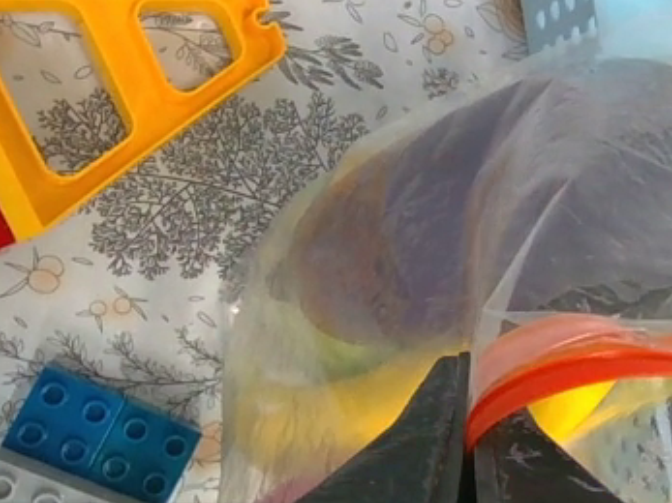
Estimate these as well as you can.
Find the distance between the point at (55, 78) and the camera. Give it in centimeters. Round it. 35 centimeters
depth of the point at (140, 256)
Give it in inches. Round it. 14 inches
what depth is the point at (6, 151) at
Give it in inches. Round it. 12 inches
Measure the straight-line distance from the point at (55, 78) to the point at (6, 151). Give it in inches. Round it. 2 inches
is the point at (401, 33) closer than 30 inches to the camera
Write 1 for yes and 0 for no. 1
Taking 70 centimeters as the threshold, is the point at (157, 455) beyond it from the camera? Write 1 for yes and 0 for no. 0
